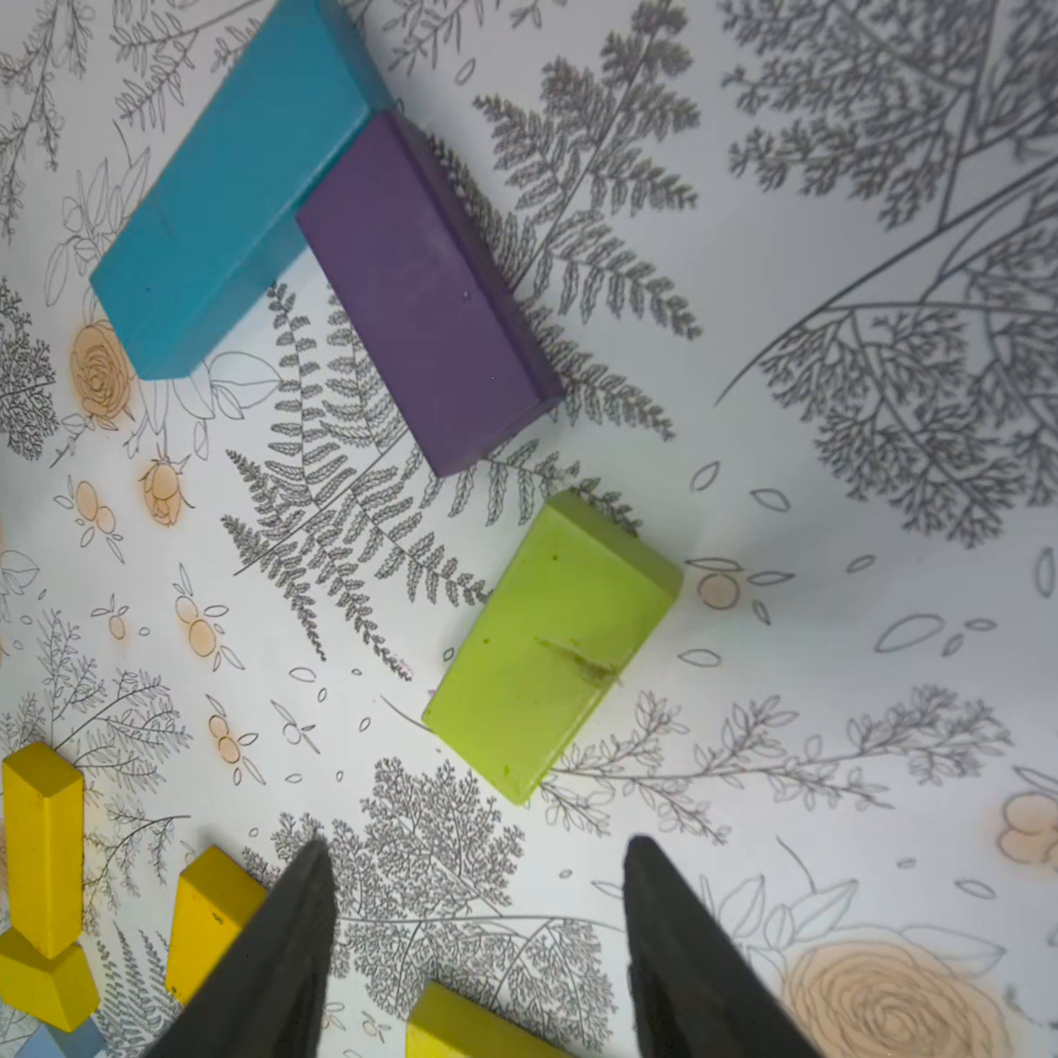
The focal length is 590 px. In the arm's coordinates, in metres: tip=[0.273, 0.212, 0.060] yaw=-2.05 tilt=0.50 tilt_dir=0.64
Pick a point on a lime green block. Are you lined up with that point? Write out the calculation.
Lime green block: pixel (551, 642)
Where the gripper would land: (550, 745)
Offset right in the picture ~ -0.001 m
Offset up in the picture ~ 0.022 m
Picture right, in the arm's axes = (cos(yaw), sin(yaw)) = (cos(-2.05), sin(-2.05)) = (-0.461, -0.887)
Picture up, in the arm's axes = (-sin(yaw), cos(yaw)) = (0.887, -0.461)
Move = offset right * picture right + offset up * picture up = -0.001 * (-0.461, -0.887) + 0.022 * (0.887, -0.461) = (0.020, -0.009) m
Goal = tip + move = (0.273, 0.212) + (0.020, -0.009) = (0.293, 0.203) m
Length of the move = sqrt(0.020**2 + (-0.009)**2) = 0.022 m
Lined up (within 0.02 m)? 0.022 >= 0.02, so no
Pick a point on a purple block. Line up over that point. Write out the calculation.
Purple block: pixel (420, 294)
Where the gripper would land: (550, 745)
Offset right in the picture ~ -0.029 m
Offset up in the picture ~ 0.085 m
Picture right, in the arm's axes = (cos(yaw), sin(yaw)) = (cos(-2.05), sin(-2.05)) = (-0.461, -0.887)
Picture up, in the arm's axes = (-sin(yaw), cos(yaw)) = (0.887, -0.461)
Move = offset right * picture right + offset up * picture up = -0.029 * (-0.461, -0.887) + 0.085 * (0.887, -0.461) = (0.089, -0.013) m
Goal = tip + move = (0.273, 0.212) + (0.089, -0.013) = (0.362, 0.199) m
Length of the move = sqrt(0.089**2 + (-0.013)**2) = 0.090 m
Lined up to begin with (within 0.02 m)? 0.090 >= 0.02, so no
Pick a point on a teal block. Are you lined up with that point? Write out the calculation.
Teal block: pixel (238, 201)
Where the gripper would land: (550, 745)
Offset right in the picture ~ -0.074 m
Offset up in the picture ~ 0.106 m
Picture right, in the arm's axes = (cos(yaw), sin(yaw)) = (cos(-2.05), sin(-2.05)) = (-0.461, -0.887)
Picture up, in the arm's axes = (-sin(yaw), cos(yaw)) = (0.887, -0.461)
Move = offset right * picture right + offset up * picture up = -0.074 * (-0.461, -0.887) + 0.106 * (0.887, -0.461) = (0.128, 0.017) m
Goal = tip + move = (0.273, 0.212) + (0.128, 0.017) = (0.401, 0.229) m
Length of the move = sqrt(0.128**2 + 0.017**2) = 0.129 m
Lined up (within 0.02 m)? 0.129 >= 0.02, so no
